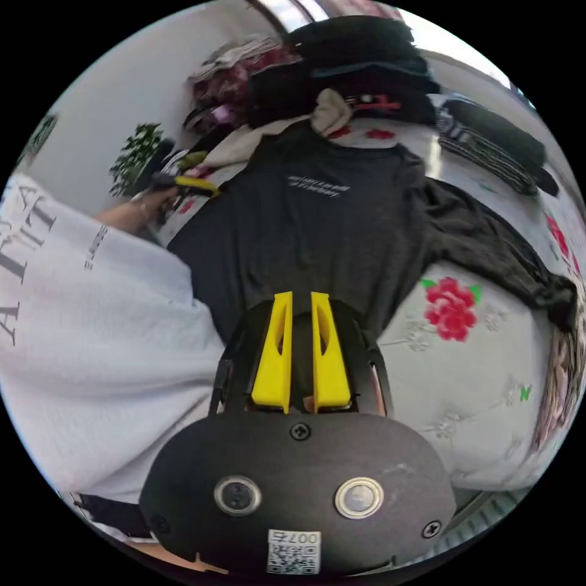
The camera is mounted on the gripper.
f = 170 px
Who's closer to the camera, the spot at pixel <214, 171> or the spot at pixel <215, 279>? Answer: The spot at pixel <215, 279> is nearer the lens.
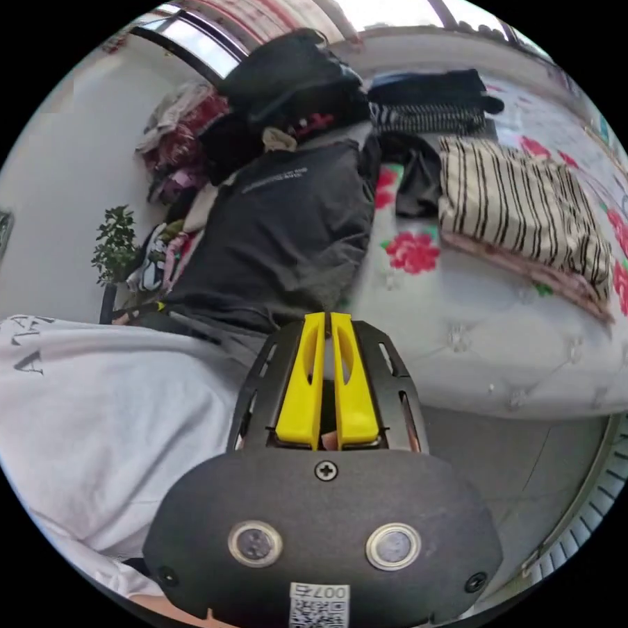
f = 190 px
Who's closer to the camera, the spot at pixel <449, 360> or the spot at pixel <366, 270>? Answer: The spot at pixel <449, 360> is nearer the lens.
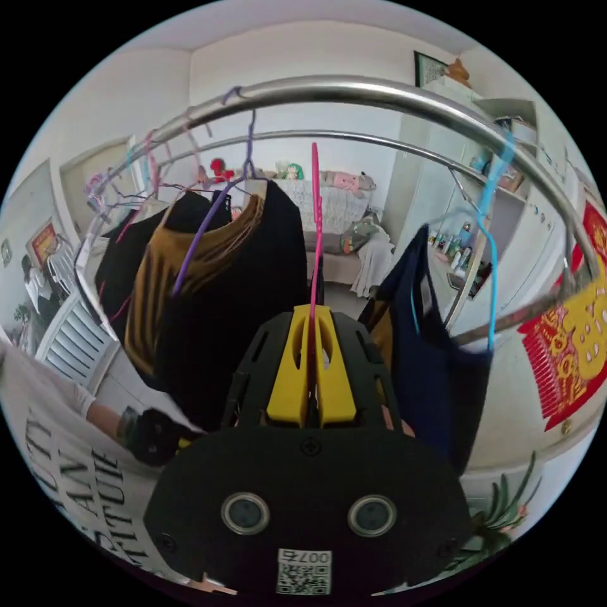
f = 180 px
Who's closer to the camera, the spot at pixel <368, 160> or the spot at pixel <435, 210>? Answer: The spot at pixel <435, 210> is nearer the lens.
